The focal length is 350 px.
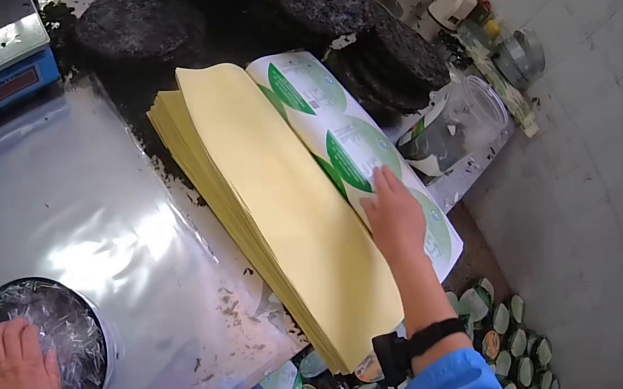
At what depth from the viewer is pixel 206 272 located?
0.44 m

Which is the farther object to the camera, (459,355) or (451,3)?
(451,3)

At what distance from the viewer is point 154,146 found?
484 millimetres

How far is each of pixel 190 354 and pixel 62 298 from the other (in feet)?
0.58

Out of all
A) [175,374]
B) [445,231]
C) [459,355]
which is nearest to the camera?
[459,355]

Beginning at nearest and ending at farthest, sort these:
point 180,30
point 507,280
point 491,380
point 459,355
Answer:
1. point 491,380
2. point 459,355
3. point 180,30
4. point 507,280

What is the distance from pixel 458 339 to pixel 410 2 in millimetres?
1215

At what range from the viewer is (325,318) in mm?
450

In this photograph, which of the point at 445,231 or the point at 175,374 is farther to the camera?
the point at 445,231

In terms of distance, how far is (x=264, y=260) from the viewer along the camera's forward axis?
0.45 meters

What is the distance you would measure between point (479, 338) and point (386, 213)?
1.25 metres

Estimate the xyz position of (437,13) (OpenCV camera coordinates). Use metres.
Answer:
(0.499, -0.676, 1.106)

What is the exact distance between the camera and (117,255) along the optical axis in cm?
39.9

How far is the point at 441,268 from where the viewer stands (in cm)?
54.9

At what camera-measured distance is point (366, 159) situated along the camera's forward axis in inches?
22.45

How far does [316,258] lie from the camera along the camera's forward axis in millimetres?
461

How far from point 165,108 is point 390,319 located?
18.03 inches

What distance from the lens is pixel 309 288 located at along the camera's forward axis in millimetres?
449

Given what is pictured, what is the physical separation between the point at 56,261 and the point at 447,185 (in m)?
0.74

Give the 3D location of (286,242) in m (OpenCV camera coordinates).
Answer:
(-0.032, 0.062, 0.448)

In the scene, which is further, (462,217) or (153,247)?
(462,217)

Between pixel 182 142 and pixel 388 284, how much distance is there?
0.37 metres

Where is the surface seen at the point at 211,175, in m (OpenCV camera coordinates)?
(-0.133, -0.027, 0.448)
